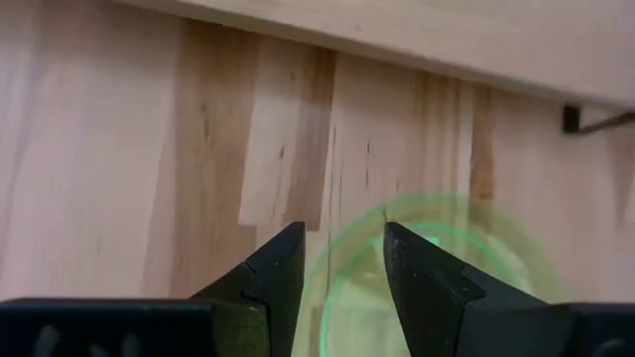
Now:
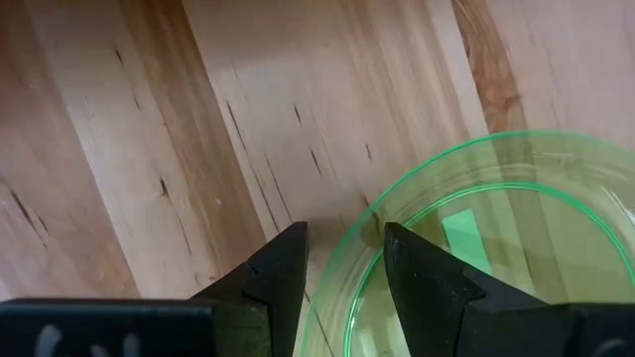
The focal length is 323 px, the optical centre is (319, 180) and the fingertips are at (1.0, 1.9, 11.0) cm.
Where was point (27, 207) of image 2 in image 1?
[210, 131]
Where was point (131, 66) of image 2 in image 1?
[296, 86]
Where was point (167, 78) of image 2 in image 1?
[311, 100]
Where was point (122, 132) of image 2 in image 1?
[275, 116]
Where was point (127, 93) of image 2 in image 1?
[286, 98]
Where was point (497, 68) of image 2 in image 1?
[485, 173]
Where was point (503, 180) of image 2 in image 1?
[467, 231]
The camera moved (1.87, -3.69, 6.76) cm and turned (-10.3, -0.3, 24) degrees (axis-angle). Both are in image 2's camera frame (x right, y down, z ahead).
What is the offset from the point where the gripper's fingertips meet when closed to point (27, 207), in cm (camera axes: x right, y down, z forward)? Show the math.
Match in image 1: (210, 131)
Lens distortion: small
Without the rotation = (210, 131) rotated by (10.3, 0.3, -24) degrees = (186, 122)
Shift in x = 186 - 27 = 159 px
Pixels from centre = 186 - 319 = -133 px
Depth = (focal length × move right - pixels from centre × move ahead) / shift = (323 × 1.87 - (-133) × 6.76) / 159 = (604.01 - (-899.08)) / 159 = 1503.09 / 159 = 9.5 cm
Right of the camera ≈ -8.8 cm
Down from the camera ≈ 0.8 cm
Offset = (right, down, depth) - fingertips = (-8.8, 0.8, 9.5) - (1.0, 1.9, 11.0) = (-9.8, -1.1, -1.5) cm
Would closing now pinch that exact spot? no
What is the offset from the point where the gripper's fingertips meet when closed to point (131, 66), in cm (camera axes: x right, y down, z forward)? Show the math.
Match in image 1: (296, 86)
Lens distortion: small
Without the rotation = (296, 86) rotated by (10.3, 0.3, -24) degrees = (245, 40)
Shift in x = 245 - 131 = 114 px
Pixels from centre = 245 - 319 = -74 px
Depth = (focal length × move right - pixels from centre × move ahead) / shift = (323 × 1.87 - (-74) × 6.76) / 114 = (604.01 - (-500.24)) / 114 = 1104.25 / 114 = 9.7 cm
Right of the camera = (x - centre x) × depth / focal length = (131 - 319) × 9.7 / 323 = -5.6 cm
Down from the camera = (y - centre y) × depth / focal length = (66 - 180) × 9.7 / 323 = -3.4 cm
Offset = (right, down, depth) - fingertips = (-5.6, -3.4, 9.7) - (1.0, 1.9, 11.0) = (-6.6, -5.3, -1.3) cm
Would closing now pinch that exact spot? no
